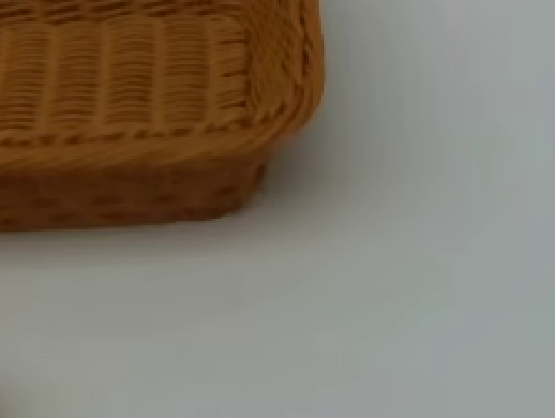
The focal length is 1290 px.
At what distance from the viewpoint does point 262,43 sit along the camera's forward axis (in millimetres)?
614

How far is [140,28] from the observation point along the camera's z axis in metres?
0.65

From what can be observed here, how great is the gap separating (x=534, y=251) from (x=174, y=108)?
7.22 inches

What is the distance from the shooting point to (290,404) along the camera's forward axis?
47.9cm

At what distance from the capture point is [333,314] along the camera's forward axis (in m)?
0.51

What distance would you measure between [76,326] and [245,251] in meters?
0.08

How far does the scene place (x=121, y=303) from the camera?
52.4cm

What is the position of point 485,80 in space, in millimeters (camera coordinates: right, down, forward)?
(97, -60, 610)

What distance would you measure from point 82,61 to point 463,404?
0.27 meters

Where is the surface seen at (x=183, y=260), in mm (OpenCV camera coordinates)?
(-39, 21, 540)

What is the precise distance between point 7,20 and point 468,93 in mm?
233

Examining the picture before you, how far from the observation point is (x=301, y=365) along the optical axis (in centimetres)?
49.2

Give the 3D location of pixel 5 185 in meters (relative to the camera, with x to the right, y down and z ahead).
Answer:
(-0.107, -0.009, 0.515)

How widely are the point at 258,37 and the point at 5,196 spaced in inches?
6.51

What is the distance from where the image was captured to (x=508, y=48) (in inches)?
24.66

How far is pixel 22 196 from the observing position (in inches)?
20.68

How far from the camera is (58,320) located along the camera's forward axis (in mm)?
520
